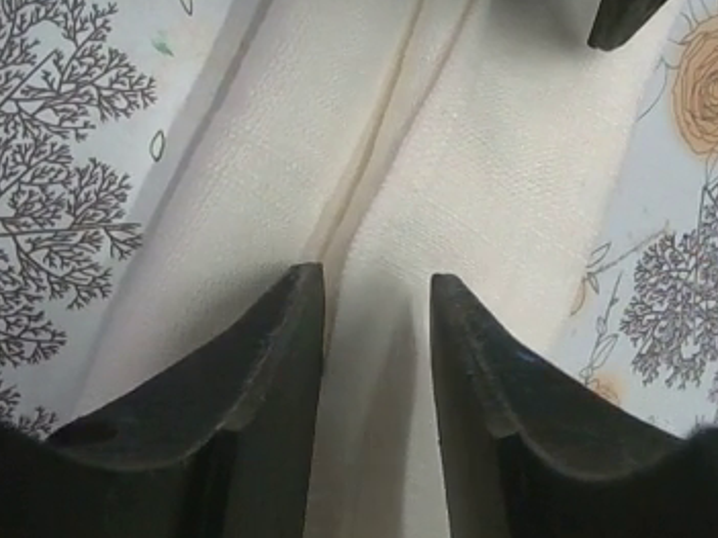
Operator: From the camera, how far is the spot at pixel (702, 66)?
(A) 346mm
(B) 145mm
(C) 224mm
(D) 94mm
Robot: C
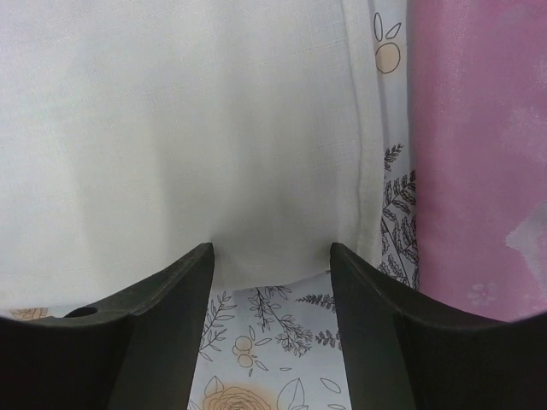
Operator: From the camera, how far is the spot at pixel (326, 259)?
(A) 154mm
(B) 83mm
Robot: A
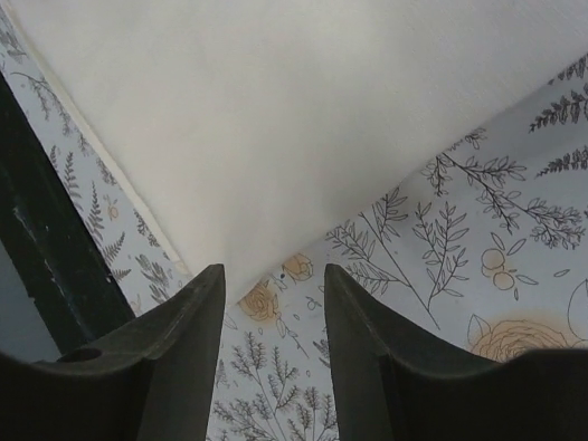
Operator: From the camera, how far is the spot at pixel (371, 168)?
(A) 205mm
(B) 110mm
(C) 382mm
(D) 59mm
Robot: A
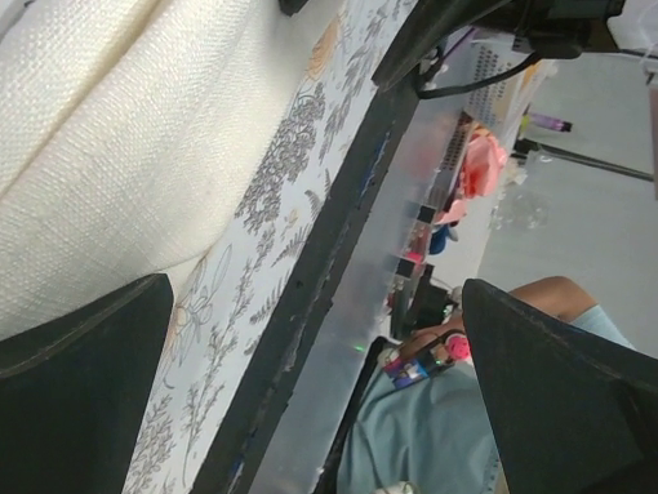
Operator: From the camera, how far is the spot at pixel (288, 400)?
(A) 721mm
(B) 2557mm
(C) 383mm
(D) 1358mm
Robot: C
